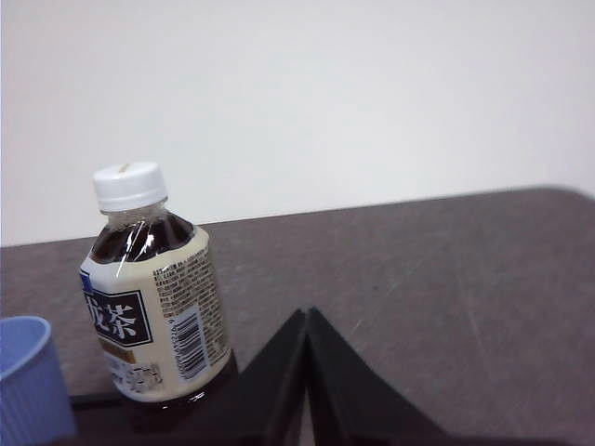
Operator: real length of the bottle seen at (147,273), in meters?
Robot: Best guess, 0.138 m.
Operator: Distance of the bottle seen at (147,273) from the lens, in meters?
Robot: Depth: 0.213 m.
